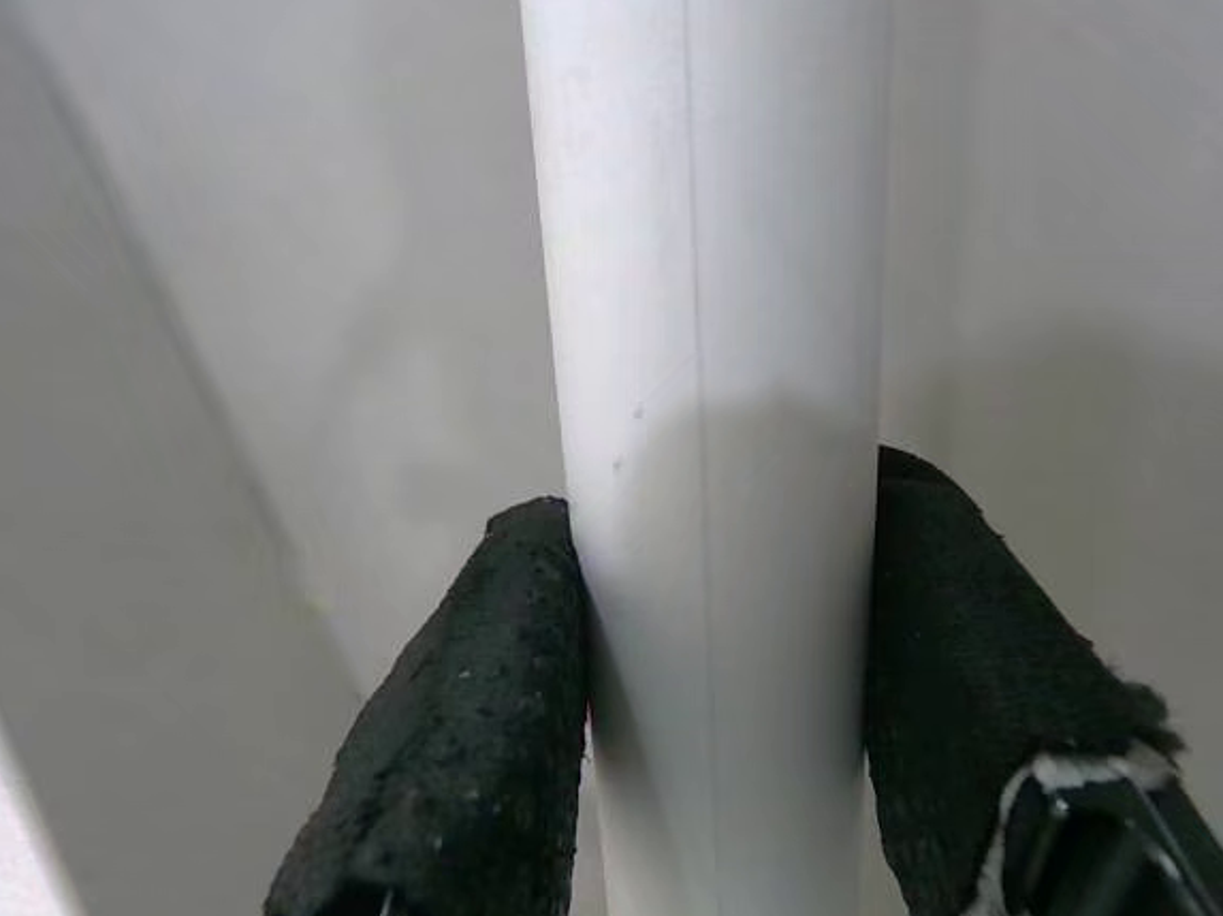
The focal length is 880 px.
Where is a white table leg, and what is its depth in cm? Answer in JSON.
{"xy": [709, 368], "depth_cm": 6.8}
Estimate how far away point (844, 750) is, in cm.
8.2
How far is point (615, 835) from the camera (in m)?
0.090
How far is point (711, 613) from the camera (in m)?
0.073
